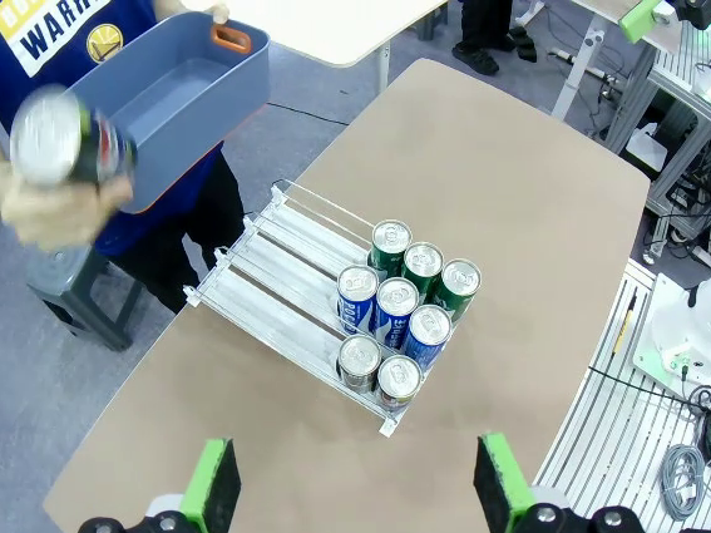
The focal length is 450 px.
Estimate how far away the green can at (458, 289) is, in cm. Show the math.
Physical size ≈ 4.6 cm
Opposite edges: (439, 280), (472, 296)
Size in the image = √((472 − 439)² + (296 − 280)²) = 37 px
Depth = focal length × physical size ÷ size in the image = 450 × 4.6 ÷ 37 = 55.9 cm
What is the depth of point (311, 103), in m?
2.12
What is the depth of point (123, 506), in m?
0.57
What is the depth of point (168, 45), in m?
0.54
